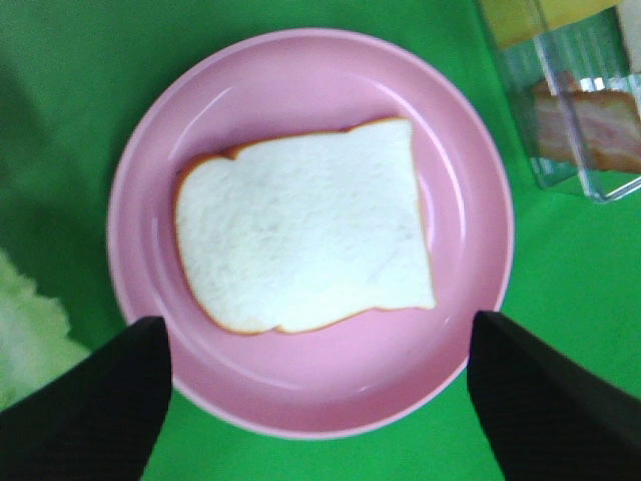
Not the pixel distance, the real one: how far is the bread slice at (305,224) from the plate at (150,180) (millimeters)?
Roughly 76 mm.
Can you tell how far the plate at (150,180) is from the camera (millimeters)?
Roughly 231 mm.
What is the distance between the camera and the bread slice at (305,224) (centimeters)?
Roughly 24 cm.
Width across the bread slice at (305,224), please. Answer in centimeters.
Roughly 12 cm.
